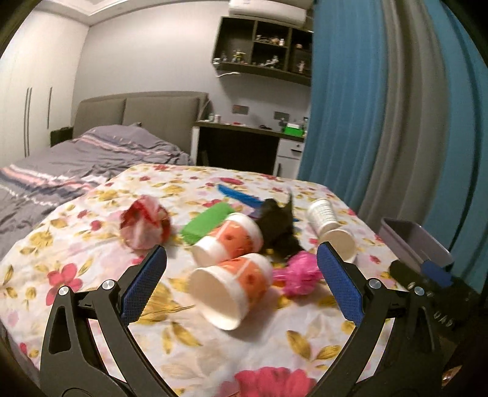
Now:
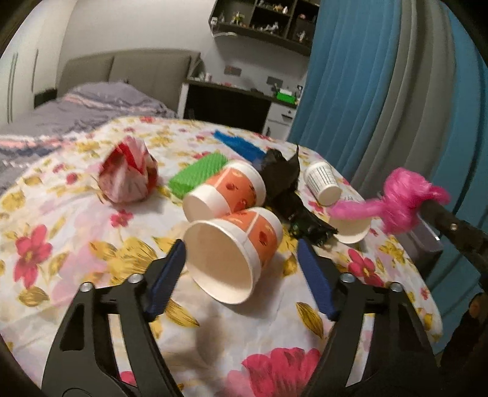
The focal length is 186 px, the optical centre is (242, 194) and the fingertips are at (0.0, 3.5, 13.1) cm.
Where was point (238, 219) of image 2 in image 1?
[231, 265]
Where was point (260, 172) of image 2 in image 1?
[258, 220]
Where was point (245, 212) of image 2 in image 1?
[239, 258]
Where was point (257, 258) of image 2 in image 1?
[244, 295]
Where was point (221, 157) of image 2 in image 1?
[227, 206]
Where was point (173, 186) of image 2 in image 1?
[184, 235]
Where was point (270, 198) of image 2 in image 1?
[268, 242]
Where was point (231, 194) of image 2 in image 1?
[229, 244]
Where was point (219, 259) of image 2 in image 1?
[216, 296]
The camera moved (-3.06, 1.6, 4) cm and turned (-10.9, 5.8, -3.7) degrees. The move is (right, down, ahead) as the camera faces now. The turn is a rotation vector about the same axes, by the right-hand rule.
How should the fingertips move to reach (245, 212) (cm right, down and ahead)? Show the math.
Same point in image 1: (239, 258)
Lens distortion: small
Without the rotation = (239, 258) rotated by (10.9, -5.8, 3.7) degrees = (218, 220)
Parallax in x = 218 - 245 = -27 px
Pixels from centre = 218 - 242 = -24 px
Depth = (focal length × move right - pixels from centre × move ahead) / parallax = (186 × (-3.06) - (-24) × 4) / (-27) = (-569.16 - (-96)) / (-27) = -473.16 / (-27) = 17.5 cm
Right of the camera = (x - centre x) × depth / focal length = (245 - 242) × 17.5 / 186 = 0.3 cm
Down from the camera = (y - centre y) × depth / focal length = (212 - 194) × 17.5 / 186 = 1.7 cm
Offset = (right, down, depth) - fingertips = (0.3, 1.7, 17.5) - (0.0, 3.5, 13.1) = (0.3, -1.8, 4.4) cm
Would the fingertips close on that exact spot? no
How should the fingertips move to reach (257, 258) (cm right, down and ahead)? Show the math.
Same point in image 1: (244, 295)
Lens distortion: noticeable, but triangulation still works here
Without the rotation = (244, 295) rotated by (10.9, -5.8, 3.7) degrees = (221, 253)
Parallax in x = 221 - 257 = -36 px
Pixels from centre = 221 - 242 = -21 px
Depth = (focal length × move right - pixels from centre × move ahead) / parallax = (186 × (-3.06) - (-21) × 4) / (-36) = (-569.16 - (-84)) / (-36) = -485.16 / (-36) = 13.5 cm
Right of the camera ≈ 1.1 cm
Down from the camera ≈ 4.8 cm
Offset = (right, down, depth) - fingertips = (1.1, 4.8, 13.5) - (0.0, 3.5, 13.1) = (1.1, 1.3, 0.4) cm
Would the fingertips close on that exact spot? maybe
